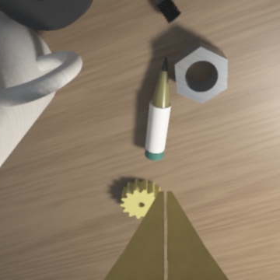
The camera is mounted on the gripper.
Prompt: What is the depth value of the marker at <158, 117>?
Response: 22.6 cm

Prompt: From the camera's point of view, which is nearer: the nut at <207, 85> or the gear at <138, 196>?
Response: the nut

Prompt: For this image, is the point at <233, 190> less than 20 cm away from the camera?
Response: no

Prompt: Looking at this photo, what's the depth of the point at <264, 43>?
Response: 20.3 cm

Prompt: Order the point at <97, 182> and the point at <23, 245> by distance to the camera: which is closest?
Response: the point at <97, 182>

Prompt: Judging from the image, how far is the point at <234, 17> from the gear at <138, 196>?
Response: 18.4 cm

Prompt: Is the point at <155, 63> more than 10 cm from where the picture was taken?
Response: yes

